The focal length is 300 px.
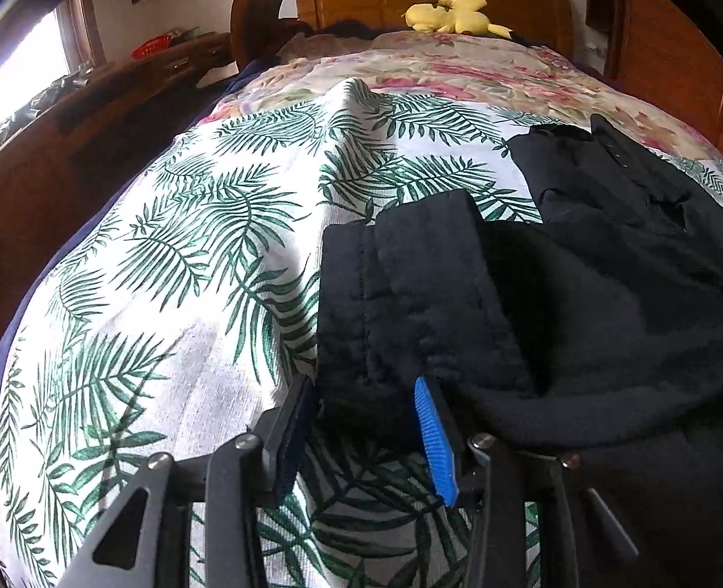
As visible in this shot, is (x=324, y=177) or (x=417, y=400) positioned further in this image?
(x=324, y=177)

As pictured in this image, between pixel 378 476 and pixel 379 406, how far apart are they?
0.025 meters

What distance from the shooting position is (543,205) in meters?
0.168

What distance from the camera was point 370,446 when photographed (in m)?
0.095

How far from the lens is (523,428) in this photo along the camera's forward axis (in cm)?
8.5

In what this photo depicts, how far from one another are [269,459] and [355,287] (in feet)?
0.248

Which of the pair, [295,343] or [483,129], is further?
[483,129]

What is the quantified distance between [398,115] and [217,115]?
1.088ft

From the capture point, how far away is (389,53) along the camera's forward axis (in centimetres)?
75.2

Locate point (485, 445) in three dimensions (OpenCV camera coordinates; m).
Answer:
(0.032, 0.039, 0.066)

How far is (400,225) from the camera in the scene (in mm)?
131

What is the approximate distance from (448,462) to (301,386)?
0.053 m

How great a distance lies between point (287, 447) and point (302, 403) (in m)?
0.020

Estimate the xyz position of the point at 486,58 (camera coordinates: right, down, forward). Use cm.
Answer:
(44.3, -85.4, 77.5)

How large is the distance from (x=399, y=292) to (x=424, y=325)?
16 mm

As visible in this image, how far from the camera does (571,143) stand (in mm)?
220

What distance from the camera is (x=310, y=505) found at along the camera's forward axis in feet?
0.242

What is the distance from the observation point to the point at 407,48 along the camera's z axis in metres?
0.840

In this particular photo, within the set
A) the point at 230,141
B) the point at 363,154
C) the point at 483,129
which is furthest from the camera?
the point at 230,141

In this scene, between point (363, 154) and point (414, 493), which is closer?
point (414, 493)

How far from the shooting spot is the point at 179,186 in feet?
0.785

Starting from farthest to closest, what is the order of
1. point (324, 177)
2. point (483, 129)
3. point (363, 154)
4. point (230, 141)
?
point (230, 141), point (483, 129), point (363, 154), point (324, 177)

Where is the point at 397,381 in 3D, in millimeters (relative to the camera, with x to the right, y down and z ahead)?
(13, 31, 105)
